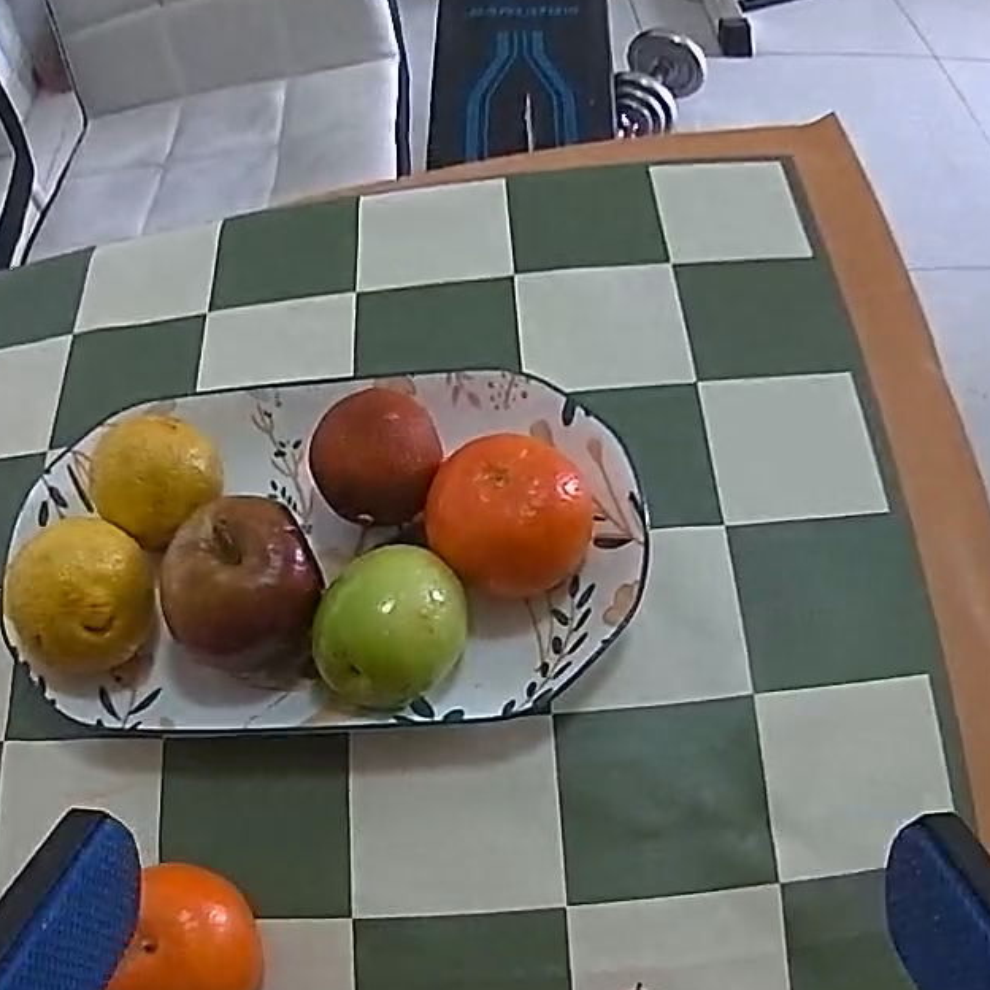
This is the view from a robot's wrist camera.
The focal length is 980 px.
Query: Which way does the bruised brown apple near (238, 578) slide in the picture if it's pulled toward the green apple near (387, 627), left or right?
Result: right
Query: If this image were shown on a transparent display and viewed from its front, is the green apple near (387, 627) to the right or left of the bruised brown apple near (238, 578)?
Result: right
